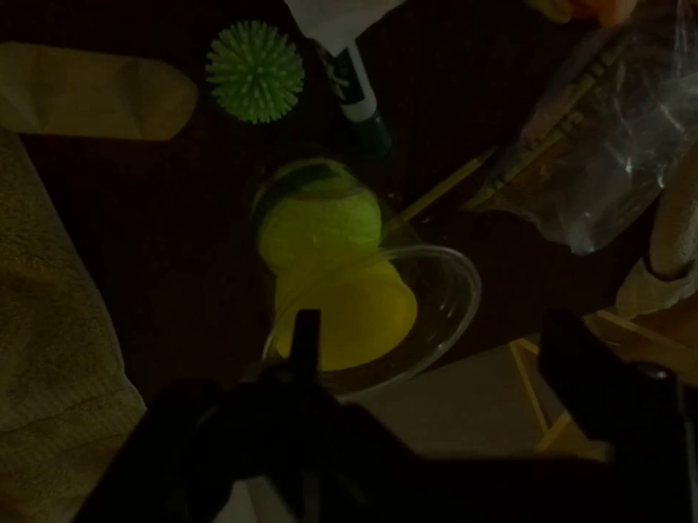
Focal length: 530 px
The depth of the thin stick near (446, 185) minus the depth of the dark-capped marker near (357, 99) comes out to 3 inches.
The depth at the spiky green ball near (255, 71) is 8 inches.
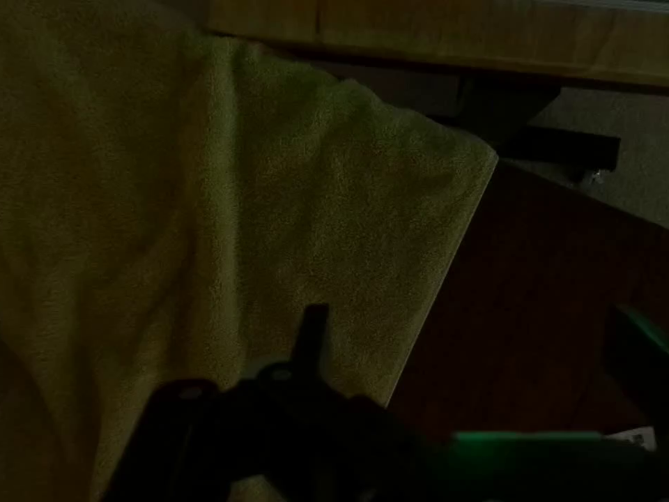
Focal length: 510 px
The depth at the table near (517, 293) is 18 inches.
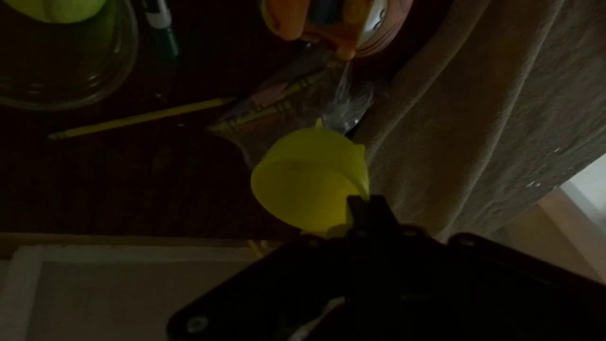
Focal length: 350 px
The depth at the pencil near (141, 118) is 13 inches.
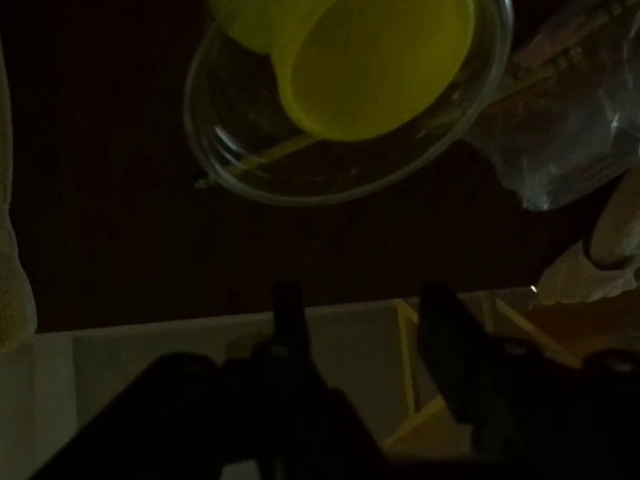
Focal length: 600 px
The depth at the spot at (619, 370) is 5 inches.
